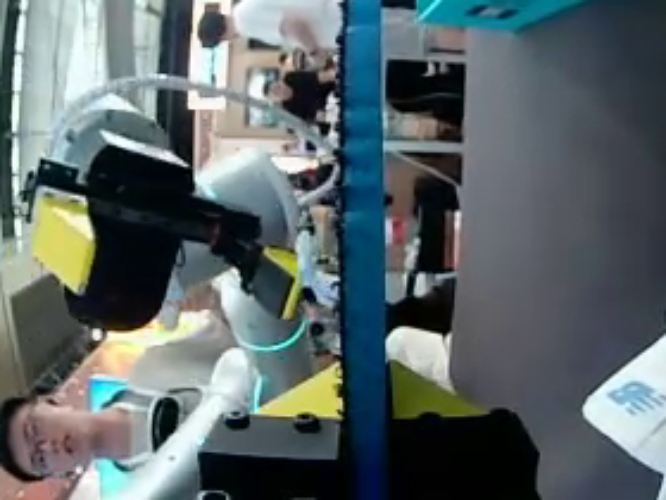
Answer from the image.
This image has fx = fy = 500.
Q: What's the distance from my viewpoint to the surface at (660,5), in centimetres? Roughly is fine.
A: 31
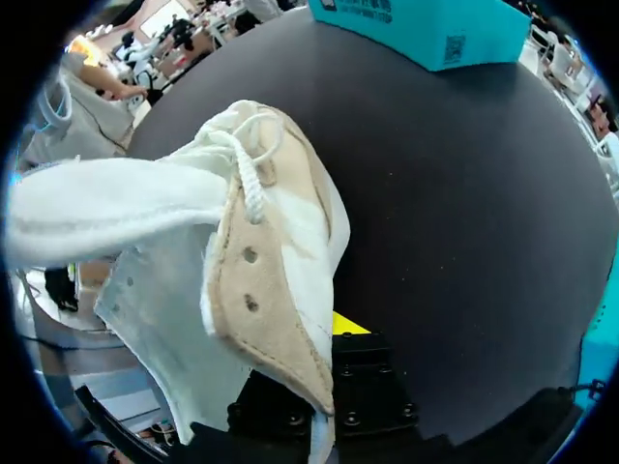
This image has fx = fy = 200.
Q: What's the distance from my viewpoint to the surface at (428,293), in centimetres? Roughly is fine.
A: 13
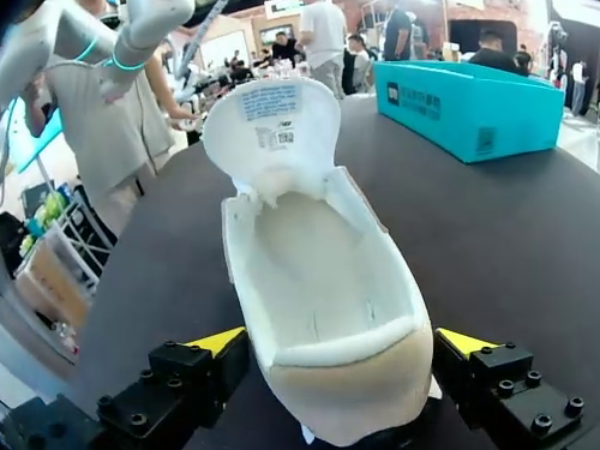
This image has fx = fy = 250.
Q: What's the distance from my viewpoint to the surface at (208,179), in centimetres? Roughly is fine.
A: 49
